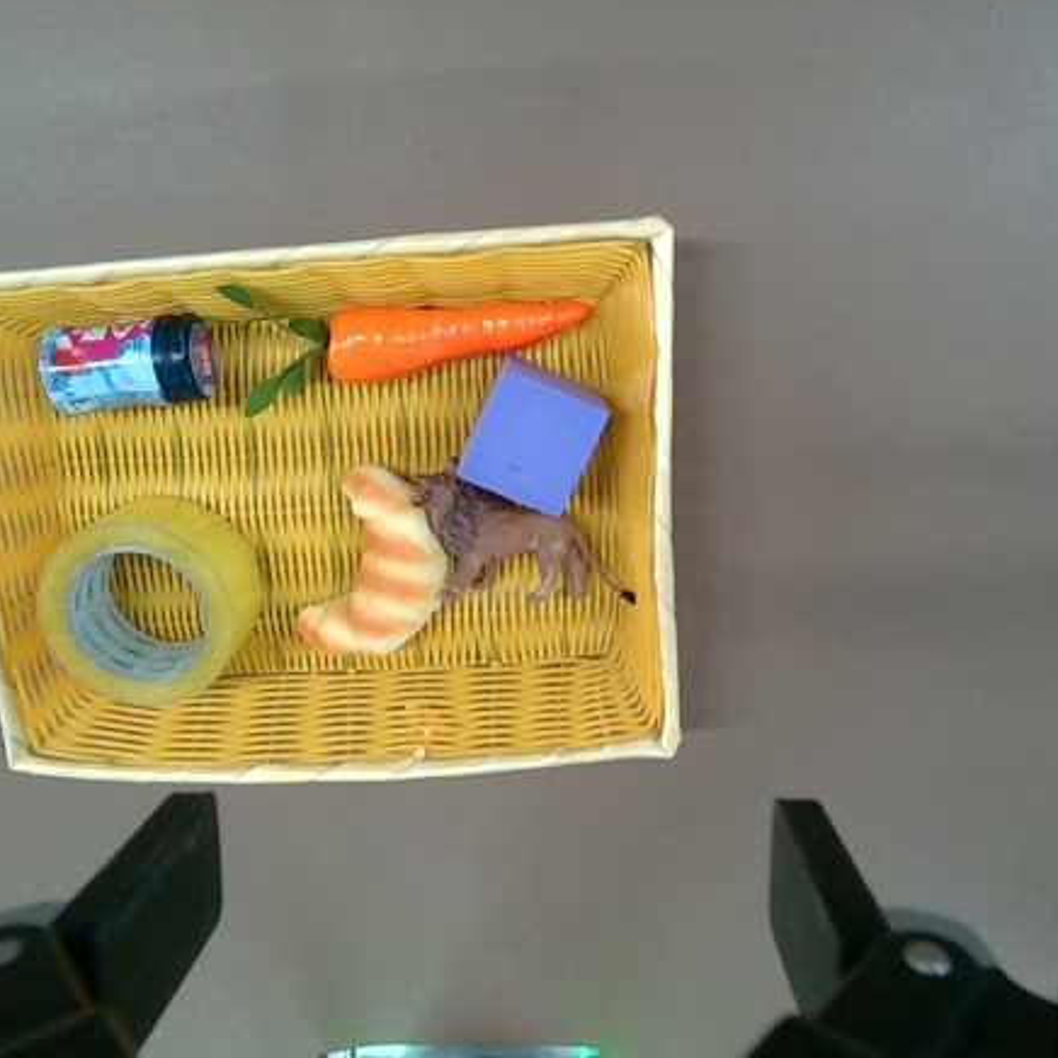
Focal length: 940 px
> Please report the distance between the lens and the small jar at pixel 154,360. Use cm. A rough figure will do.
49 cm.
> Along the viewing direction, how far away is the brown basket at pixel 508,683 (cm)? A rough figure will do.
57 cm.
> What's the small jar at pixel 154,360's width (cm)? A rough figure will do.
4 cm.
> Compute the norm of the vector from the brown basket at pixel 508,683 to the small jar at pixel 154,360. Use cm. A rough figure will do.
27 cm.
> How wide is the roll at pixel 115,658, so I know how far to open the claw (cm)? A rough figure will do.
12 cm.
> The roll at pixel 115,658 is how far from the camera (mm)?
540 mm.
